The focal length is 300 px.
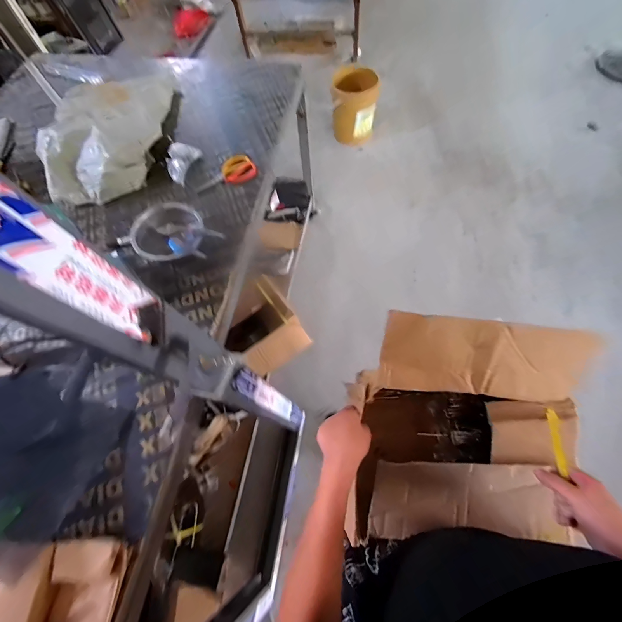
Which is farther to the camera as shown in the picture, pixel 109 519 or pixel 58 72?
pixel 58 72

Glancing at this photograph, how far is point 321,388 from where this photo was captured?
60.21 inches

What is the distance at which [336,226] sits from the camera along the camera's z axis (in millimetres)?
2048

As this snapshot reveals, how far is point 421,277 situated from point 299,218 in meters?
0.88

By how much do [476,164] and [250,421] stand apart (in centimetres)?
187.0

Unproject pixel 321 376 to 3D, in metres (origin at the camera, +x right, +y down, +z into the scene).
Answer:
(0.053, 0.339, 1.555)

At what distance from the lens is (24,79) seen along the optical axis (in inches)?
49.66

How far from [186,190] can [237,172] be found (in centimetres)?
16.7

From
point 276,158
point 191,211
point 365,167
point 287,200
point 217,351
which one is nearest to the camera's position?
point 217,351

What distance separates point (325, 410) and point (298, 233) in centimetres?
96.0

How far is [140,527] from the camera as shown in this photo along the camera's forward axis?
56.4 centimetres

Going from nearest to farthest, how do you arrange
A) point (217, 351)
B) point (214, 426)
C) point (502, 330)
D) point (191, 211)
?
point (502, 330) → point (217, 351) → point (191, 211) → point (214, 426)

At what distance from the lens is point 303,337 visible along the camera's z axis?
53.89 inches

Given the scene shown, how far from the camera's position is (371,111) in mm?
2165

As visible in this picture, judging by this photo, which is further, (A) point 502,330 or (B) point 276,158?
(B) point 276,158

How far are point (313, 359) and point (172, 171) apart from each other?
102.5 centimetres

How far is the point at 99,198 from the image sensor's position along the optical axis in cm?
92.0

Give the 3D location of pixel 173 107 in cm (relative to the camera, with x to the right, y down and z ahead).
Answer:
(-51.1, -75.5, 112.1)

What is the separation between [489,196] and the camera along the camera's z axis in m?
1.78

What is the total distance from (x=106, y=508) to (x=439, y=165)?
2.18 metres

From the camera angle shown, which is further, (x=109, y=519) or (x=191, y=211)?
(x=191, y=211)

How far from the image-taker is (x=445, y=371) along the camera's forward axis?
1.708ft

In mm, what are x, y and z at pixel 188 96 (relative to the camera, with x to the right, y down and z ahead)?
(-482, -843, 1184)
